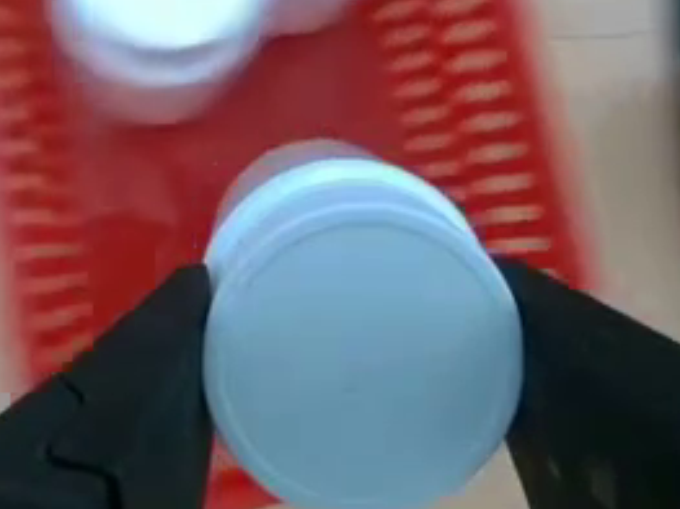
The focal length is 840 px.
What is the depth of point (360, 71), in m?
0.227
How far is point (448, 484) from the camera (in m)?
0.090
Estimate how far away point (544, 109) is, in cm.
17.4
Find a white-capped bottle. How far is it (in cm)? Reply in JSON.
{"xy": [363, 326], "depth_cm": 8.9}
